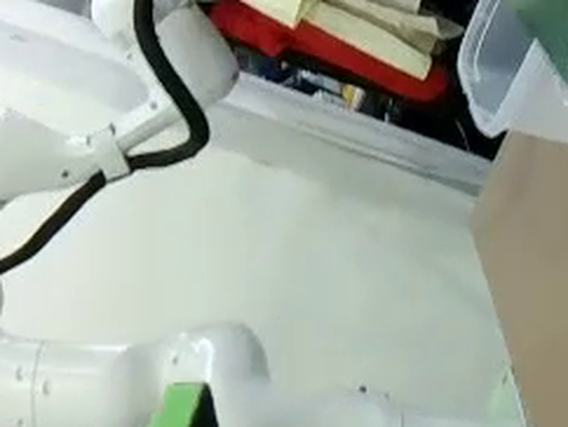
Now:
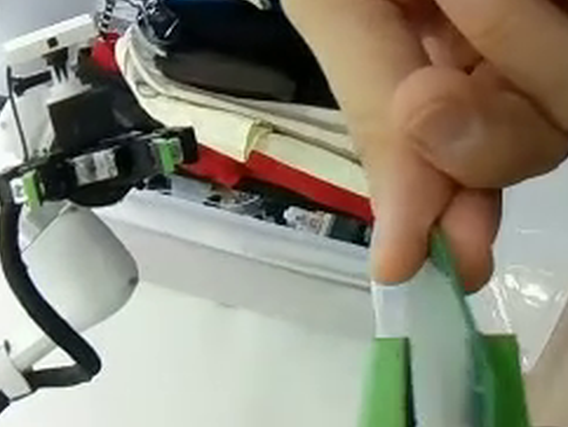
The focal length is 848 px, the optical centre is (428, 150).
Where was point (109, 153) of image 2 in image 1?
out of view
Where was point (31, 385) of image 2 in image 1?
[130, 166]
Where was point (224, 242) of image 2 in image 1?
[262, 109]
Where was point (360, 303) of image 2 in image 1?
[381, 173]
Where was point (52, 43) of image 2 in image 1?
out of view
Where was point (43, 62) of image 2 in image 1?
out of view
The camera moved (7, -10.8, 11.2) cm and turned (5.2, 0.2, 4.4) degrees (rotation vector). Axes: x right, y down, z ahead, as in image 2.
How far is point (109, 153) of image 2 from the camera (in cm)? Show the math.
In image 1: out of view, so can't triangulate
Depth by eye ≈ 59.2 cm
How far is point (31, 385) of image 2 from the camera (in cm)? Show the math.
In image 1: (130, 166)
Lens distortion: too large to triangulate
Depth by eye ≈ 73.3 cm
